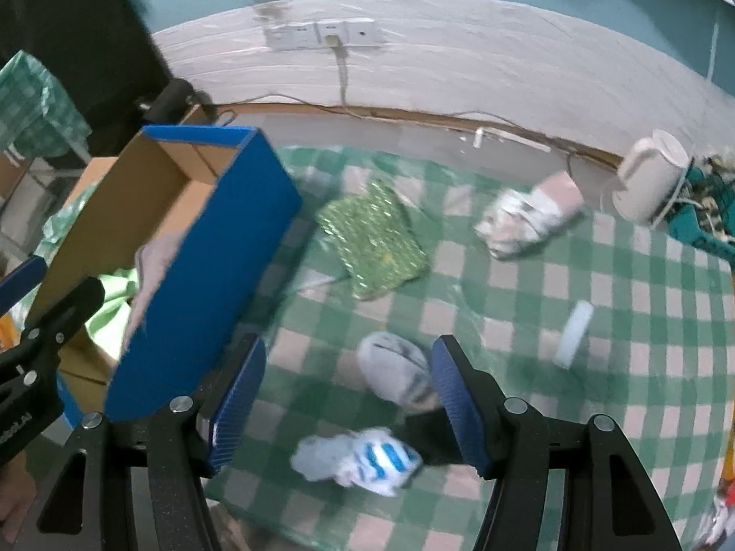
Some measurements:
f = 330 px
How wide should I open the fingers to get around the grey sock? Approx. 5.0 centimetres
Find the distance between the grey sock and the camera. Approx. 22.8 centimetres
